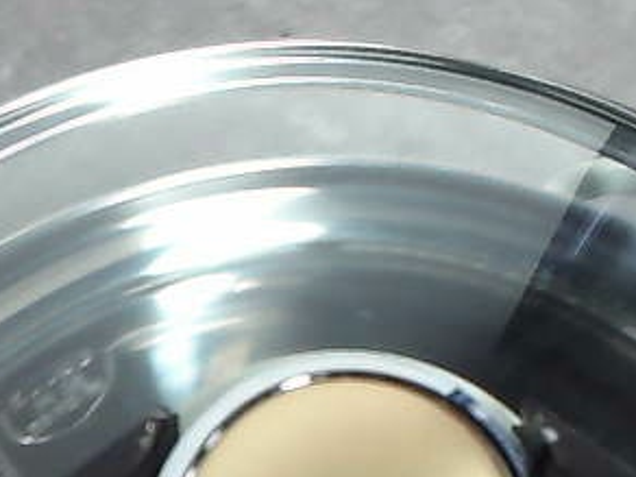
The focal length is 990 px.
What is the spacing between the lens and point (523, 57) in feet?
1.46

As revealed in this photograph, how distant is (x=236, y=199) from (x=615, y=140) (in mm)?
75

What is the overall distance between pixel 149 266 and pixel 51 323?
20 millimetres

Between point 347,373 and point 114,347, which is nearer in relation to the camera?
point 347,373

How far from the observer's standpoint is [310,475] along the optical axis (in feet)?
0.34

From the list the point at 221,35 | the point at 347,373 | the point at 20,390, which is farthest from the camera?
the point at 221,35

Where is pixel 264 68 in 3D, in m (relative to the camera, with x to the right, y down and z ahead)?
(-0.011, -0.035, 0.205)

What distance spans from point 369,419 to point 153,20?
37.7cm

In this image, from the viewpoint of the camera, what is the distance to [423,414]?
109mm

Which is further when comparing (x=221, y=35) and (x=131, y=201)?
(x=221, y=35)

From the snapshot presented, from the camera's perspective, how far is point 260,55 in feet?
0.68

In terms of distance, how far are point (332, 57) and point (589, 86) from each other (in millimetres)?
258

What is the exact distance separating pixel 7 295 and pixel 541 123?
0.11 m

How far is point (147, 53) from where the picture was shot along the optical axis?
0.44 m

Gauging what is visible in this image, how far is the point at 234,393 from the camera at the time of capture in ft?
0.37

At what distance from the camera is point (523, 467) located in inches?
4.47

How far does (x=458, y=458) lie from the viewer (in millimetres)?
106

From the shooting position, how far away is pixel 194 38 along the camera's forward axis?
17.68 inches

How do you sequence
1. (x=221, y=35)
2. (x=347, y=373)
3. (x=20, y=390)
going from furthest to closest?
(x=221, y=35)
(x=20, y=390)
(x=347, y=373)

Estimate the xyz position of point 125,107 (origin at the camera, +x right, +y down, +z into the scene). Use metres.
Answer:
(-0.039, -0.026, 0.200)

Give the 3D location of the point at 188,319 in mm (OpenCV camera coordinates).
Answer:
(-23, 15, 179)

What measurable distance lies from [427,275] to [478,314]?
0.01 m
